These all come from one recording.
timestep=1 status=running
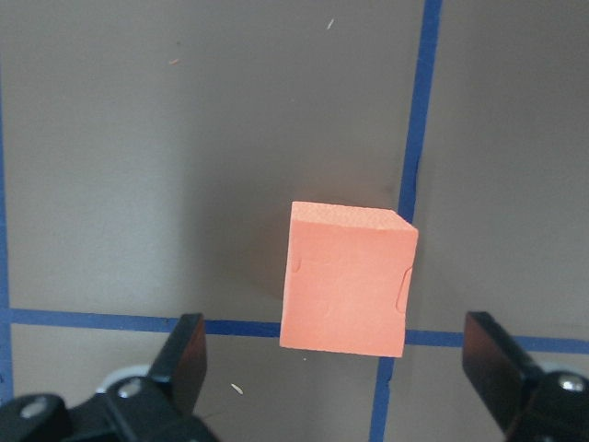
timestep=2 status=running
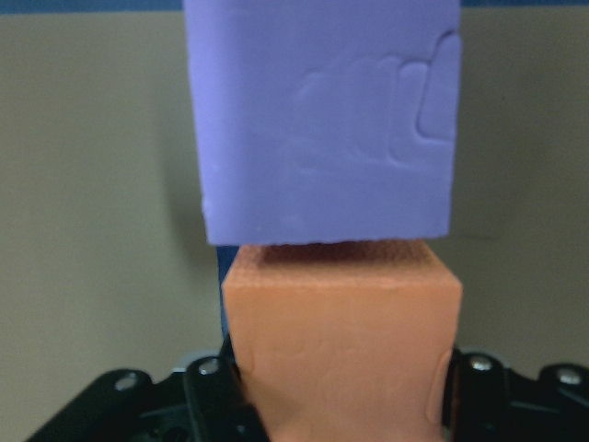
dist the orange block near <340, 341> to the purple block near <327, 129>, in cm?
5.2 centimeters
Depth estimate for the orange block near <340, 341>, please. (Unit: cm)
10.9 centimeters
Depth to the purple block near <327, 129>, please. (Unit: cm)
9.6 centimeters
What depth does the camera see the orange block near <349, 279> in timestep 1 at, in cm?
19.9 centimeters
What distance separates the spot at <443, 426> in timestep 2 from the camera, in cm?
7.8 centimeters
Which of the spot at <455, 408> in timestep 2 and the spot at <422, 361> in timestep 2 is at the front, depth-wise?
the spot at <455, 408> in timestep 2
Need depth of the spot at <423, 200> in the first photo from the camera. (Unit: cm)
25.2 centimeters
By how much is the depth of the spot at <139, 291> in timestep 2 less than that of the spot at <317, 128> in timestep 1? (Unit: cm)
6.7 centimeters
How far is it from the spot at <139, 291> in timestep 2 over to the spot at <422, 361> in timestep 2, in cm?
11.9 centimeters
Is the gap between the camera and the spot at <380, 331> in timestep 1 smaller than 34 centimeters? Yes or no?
yes
